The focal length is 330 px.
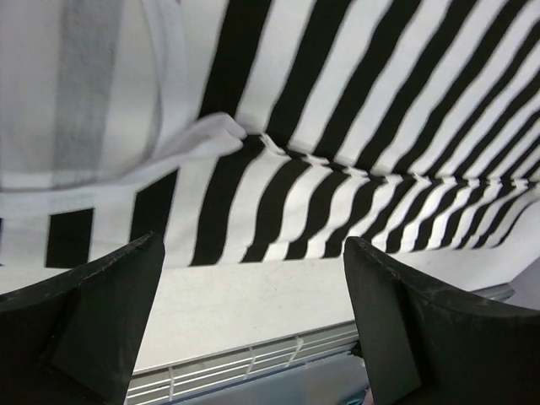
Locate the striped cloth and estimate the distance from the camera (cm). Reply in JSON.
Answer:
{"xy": [278, 181], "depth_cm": 21.1}

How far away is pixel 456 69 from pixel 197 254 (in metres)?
0.204

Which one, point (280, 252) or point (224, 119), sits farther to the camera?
point (280, 252)

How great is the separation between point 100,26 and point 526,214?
0.499 metres

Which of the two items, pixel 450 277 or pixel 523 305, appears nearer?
pixel 450 277

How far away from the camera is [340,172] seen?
0.224 m

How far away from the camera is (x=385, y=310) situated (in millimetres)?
98

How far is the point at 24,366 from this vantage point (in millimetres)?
66

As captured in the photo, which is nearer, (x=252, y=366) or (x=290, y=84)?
(x=290, y=84)

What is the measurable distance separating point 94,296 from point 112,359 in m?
0.025

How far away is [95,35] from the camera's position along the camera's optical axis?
12.4cm

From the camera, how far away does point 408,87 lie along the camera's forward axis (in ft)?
0.648

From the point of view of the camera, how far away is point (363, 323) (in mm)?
119

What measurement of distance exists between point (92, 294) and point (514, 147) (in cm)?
34.4

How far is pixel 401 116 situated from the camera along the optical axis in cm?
21.2

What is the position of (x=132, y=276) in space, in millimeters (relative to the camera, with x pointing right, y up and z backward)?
(-46, -25, -117)

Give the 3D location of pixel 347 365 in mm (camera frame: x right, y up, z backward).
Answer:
(152, -291, -599)

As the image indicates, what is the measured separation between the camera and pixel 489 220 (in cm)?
38.3
